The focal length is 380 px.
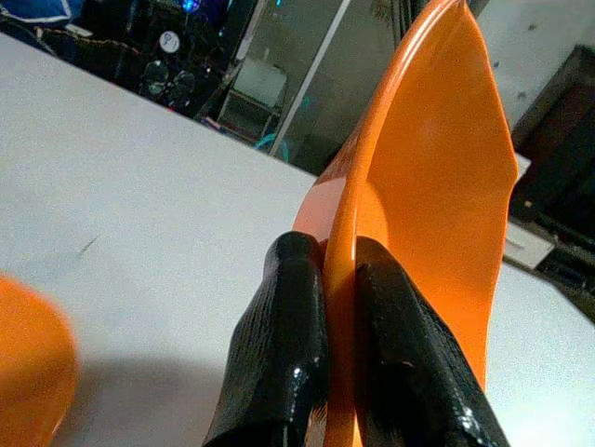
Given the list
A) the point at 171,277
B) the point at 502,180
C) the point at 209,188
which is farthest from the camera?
the point at 209,188

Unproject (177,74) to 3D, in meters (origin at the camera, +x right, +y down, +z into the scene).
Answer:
(-0.267, -0.318, 0.826)

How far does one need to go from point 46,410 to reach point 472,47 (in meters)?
0.237

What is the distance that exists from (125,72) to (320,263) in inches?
39.57

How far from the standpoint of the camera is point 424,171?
0.600 feet

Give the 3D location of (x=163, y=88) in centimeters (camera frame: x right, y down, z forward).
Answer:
(-29.4, -28.4, 81.8)

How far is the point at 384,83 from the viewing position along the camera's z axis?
3.51 inches

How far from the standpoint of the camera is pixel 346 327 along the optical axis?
0.071m

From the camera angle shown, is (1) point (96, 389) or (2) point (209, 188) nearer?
(1) point (96, 389)

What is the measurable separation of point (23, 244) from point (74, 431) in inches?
5.46

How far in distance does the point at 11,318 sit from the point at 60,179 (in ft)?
0.546

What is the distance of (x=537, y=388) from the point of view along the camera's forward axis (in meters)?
0.401

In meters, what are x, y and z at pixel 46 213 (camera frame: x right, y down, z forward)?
(-0.192, -0.004, 0.287)

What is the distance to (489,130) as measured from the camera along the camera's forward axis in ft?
0.567

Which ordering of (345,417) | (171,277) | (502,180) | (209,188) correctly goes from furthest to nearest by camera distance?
(209,188), (171,277), (502,180), (345,417)

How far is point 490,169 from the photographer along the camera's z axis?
186 millimetres

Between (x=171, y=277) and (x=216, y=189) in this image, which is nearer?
(x=171, y=277)

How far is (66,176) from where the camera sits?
13.35 inches

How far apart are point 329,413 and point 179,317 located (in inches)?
8.35

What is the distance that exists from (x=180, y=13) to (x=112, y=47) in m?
0.192

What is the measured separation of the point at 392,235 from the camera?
0.195 m

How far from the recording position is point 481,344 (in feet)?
0.669

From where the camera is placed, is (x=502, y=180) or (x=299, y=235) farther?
(x=502, y=180)
